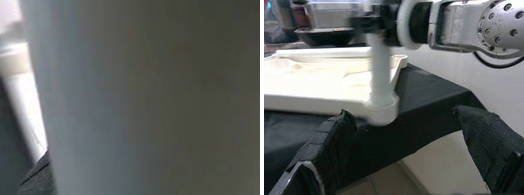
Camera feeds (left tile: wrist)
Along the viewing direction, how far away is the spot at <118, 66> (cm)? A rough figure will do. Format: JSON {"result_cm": 5}
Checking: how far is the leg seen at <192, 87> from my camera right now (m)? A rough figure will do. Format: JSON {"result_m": 0.05}
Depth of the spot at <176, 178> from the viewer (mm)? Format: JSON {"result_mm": 57}
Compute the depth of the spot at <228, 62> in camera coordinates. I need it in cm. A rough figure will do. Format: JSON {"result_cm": 5}
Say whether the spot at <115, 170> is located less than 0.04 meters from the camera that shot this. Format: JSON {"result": false}
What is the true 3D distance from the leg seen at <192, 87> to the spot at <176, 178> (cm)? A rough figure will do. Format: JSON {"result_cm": 2}
